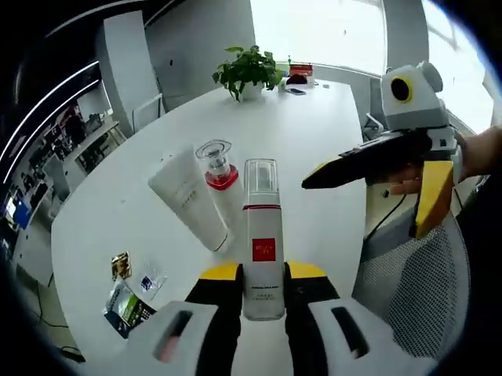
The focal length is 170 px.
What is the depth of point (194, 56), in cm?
207.5
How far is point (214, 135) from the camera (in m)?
0.582
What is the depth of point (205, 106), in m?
0.893
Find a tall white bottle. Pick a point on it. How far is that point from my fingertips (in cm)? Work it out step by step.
Where the fingertips would meet: at (251, 251), depth ≈ 12.4 cm
Tall white bottle: at (263, 258), depth ≈ 9.7 cm
Forward = object depth - fingertip depth = 9.7 - 12.4 = -2.7 cm
Right of the fingertips ≈ 0.8 cm
Down from the fingertips ≈ -0.6 cm
Total distance = √(forward² + right² + down²) = √((-2.7)² + 0.8² + (-0.6)²) = 2.9 cm
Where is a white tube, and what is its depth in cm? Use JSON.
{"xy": [180, 186], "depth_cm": 15.6}
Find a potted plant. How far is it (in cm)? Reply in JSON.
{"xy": [243, 76], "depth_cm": 71.3}
